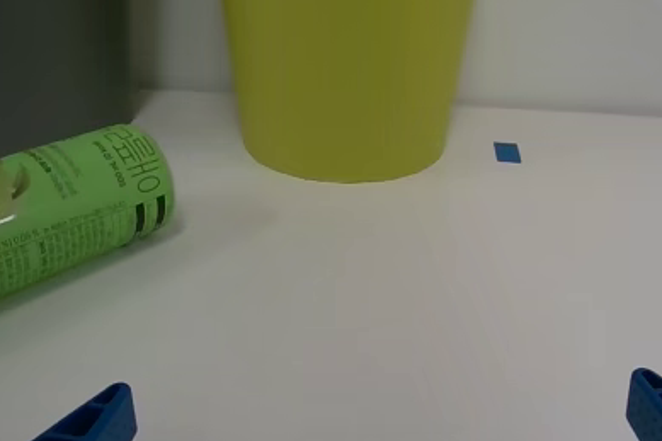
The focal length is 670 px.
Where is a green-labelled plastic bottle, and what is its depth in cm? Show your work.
Location: (36, 213)
Endpoints: (36, 148), (82, 260)
Size in the image = sqrt((82 - 36)^2 + (260 - 148)^2) = 121 px
Actual size: about 6.0 cm
Distance from the camera = focal length * actual size / size in the image = 670 * 6.0 / 121 = 33.2 cm
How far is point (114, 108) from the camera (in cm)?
51.1
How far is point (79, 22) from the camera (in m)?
0.45
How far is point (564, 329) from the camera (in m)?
0.33
